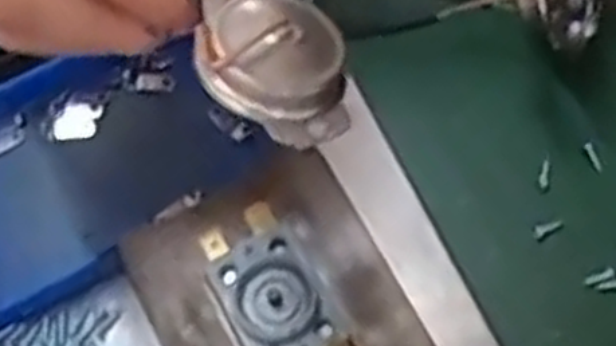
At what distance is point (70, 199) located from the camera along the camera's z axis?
33.3 cm

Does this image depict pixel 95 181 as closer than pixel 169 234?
No

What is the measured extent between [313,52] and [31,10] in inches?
2.85

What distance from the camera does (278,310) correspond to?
27.7 cm

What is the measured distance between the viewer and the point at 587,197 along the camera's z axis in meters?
0.344

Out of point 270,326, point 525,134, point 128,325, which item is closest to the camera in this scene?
point 270,326

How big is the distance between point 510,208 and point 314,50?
17.8 cm

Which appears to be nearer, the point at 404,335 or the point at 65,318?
the point at 404,335

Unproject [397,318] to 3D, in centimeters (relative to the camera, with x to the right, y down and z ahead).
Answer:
(2.4, 3.8, 28.0)

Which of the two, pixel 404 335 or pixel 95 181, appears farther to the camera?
pixel 95 181

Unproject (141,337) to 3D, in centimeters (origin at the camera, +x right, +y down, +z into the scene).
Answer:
(-4.9, 4.8, 31.4)

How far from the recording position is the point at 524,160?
1.152 feet

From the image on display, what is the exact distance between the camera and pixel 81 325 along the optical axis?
318 millimetres

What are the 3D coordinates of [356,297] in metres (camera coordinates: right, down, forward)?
(0.013, 0.034, 0.289)

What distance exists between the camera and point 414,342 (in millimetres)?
278

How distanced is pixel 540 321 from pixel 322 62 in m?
0.176

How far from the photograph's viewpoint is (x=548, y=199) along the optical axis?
1.130 feet

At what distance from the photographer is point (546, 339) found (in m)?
0.327

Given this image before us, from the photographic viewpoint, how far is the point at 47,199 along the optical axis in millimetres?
335

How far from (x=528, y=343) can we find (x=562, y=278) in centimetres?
2.4

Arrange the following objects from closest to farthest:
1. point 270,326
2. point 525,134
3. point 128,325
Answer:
1. point 270,326
2. point 128,325
3. point 525,134

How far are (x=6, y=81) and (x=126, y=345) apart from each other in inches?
3.74

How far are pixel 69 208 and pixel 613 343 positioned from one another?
0.568 feet
